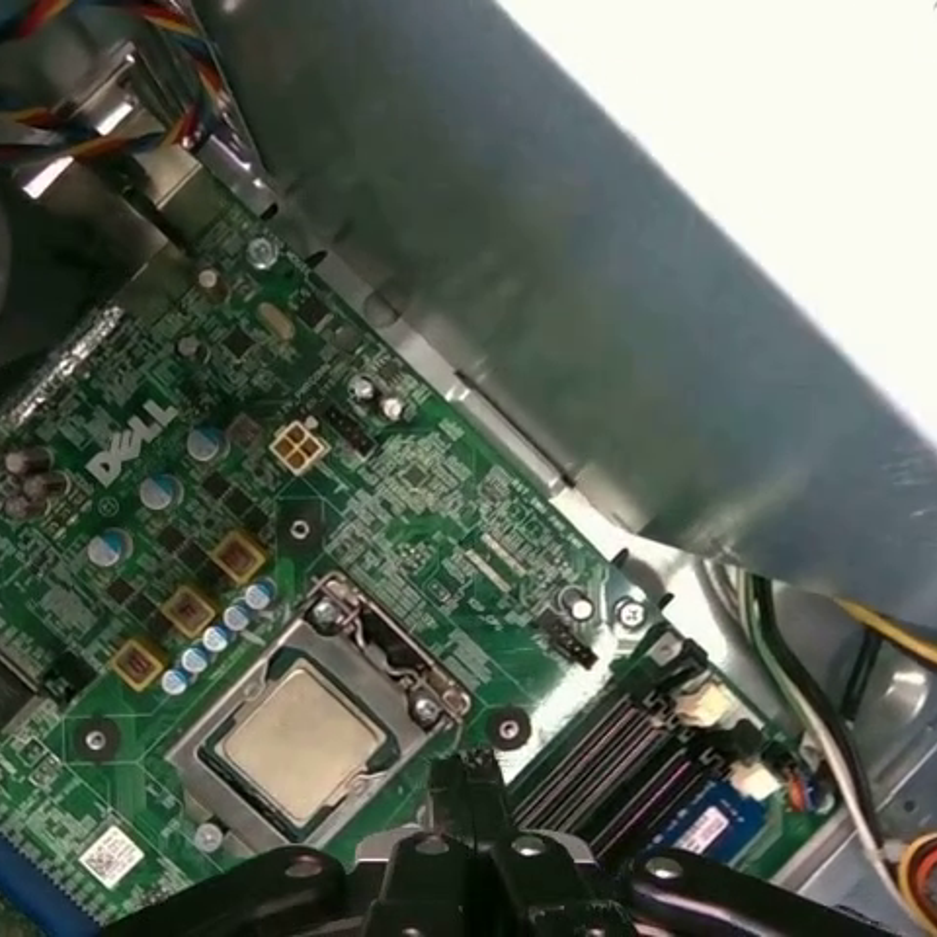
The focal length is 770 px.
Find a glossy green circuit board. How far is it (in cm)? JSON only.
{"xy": [410, 506], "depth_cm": 20.0}
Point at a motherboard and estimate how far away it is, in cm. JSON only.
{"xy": [243, 580], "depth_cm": 19.1}
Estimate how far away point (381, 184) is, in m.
0.122
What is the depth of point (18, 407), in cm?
19.5
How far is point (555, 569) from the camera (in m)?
0.202
